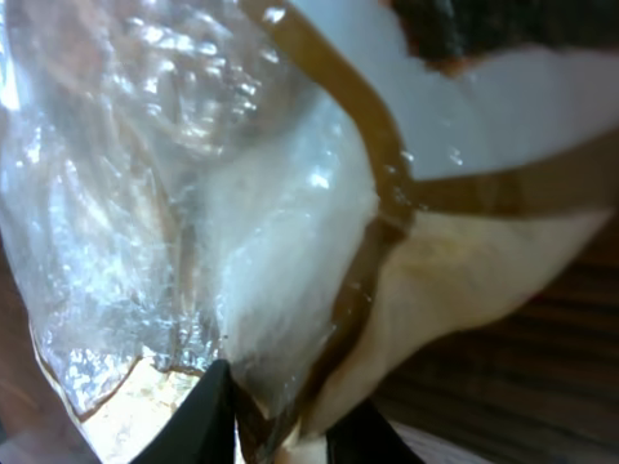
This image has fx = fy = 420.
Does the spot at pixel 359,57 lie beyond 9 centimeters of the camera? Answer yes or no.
no
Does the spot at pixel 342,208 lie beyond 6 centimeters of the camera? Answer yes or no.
yes
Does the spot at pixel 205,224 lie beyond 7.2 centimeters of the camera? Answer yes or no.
yes
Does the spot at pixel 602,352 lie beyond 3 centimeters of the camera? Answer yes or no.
yes
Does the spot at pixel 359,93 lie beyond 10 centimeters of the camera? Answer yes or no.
no
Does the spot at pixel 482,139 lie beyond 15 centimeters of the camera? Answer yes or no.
no
